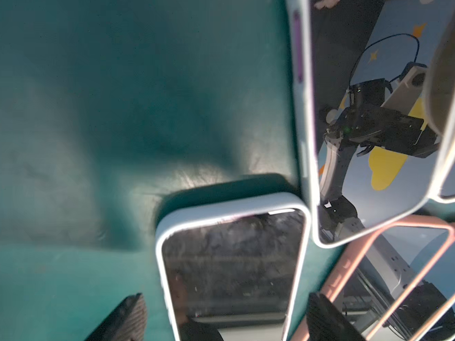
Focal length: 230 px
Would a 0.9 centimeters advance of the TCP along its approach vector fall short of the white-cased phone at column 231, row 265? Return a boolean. true
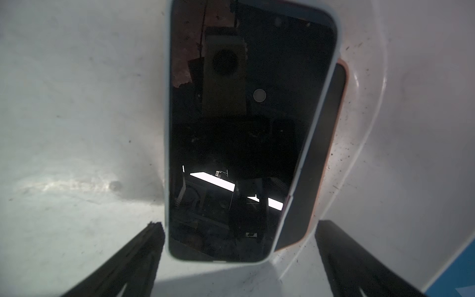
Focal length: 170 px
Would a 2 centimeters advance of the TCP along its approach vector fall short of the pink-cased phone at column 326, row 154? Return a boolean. true
